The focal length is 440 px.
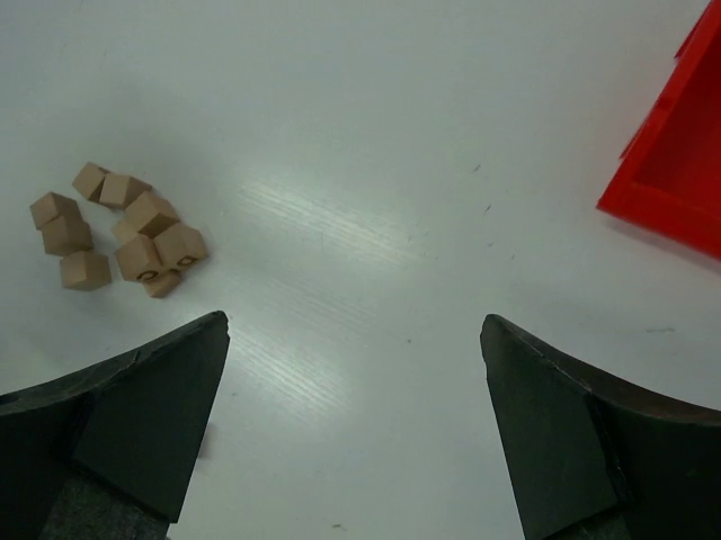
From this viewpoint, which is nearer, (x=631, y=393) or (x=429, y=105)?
(x=631, y=393)

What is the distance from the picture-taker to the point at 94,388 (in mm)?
82

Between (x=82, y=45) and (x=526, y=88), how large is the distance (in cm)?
49.3

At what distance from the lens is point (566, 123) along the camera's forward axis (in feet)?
1.147

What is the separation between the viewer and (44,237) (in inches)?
17.11

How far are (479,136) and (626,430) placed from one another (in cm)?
33.4

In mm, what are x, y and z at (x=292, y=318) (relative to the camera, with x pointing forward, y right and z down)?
(384, -67, 44)

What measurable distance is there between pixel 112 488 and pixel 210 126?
0.415 m

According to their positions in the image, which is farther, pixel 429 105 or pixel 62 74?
pixel 62 74

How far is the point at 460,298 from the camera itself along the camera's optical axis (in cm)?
35.0

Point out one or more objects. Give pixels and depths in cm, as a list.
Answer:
- red bin (676,158): 32.2 cm
- blocks (118,231): 43.1 cm

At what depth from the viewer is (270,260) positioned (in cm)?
39.8

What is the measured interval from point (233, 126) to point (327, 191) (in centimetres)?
12.5

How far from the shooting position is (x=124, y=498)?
8.8cm

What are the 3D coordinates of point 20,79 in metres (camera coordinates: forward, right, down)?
(0.522, -0.416, -0.225)

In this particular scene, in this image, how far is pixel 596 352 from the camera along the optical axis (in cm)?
31.8

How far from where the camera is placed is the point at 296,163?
407 millimetres

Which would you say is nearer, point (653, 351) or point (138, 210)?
point (653, 351)
